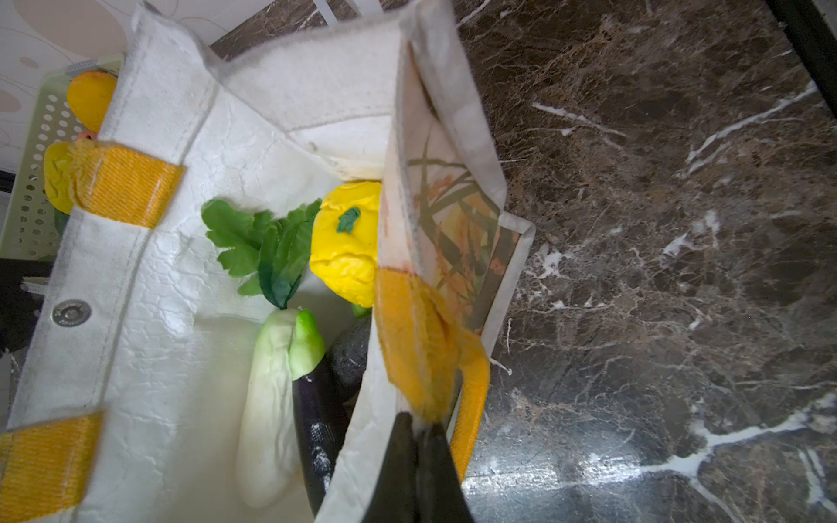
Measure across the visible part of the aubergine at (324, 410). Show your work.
True span ≈ 3.2 cm
Edge pixels: (294, 415), (343, 408)
Span in pixels = √((343 - 294)² + (415 - 408)²) = 49 px
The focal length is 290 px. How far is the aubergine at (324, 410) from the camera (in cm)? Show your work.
Depth = focal length × true span / span in pixels = 290 × 3.2 / 49 = 18.9 cm
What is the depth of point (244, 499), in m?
0.209
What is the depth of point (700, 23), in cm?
24.3
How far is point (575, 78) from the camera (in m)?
0.270
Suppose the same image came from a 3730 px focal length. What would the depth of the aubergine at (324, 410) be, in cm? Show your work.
Depth = focal length × true span / span in pixels = 3730 × 3.2 / 49 = 243.6 cm
